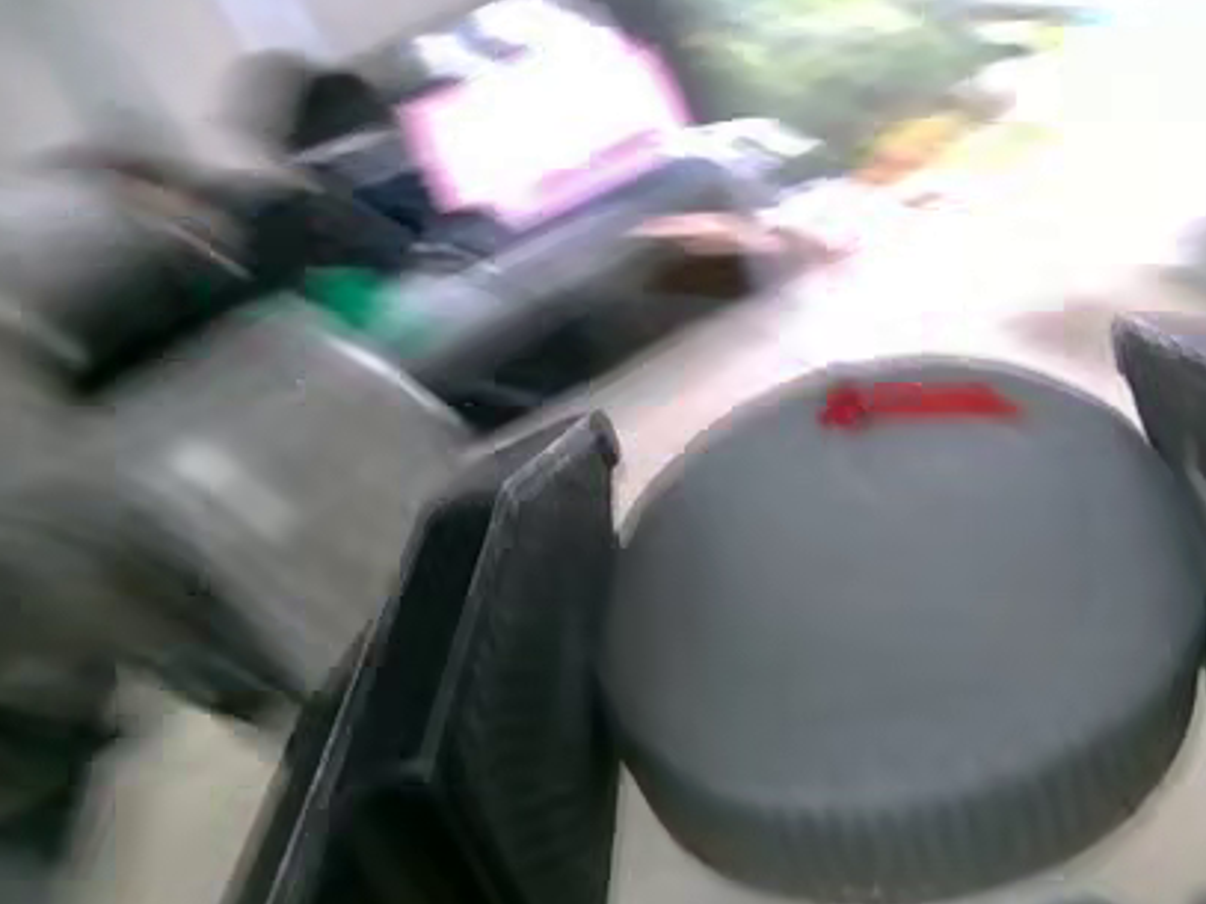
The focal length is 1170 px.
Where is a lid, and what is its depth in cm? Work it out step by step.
Position in the image: (905, 612)
Edge pixels: (605, 632), (1204, 632)
Apparent size = 1204 − 605 = 599 px
Actual size ≈ 4.2 cm
Depth = focal length × actual size ÷ apparent size = 1170 × 4.2 ÷ 599 = 8.2 cm
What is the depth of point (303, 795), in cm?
6.4
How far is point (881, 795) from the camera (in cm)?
7.3
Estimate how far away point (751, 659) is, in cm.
8.3
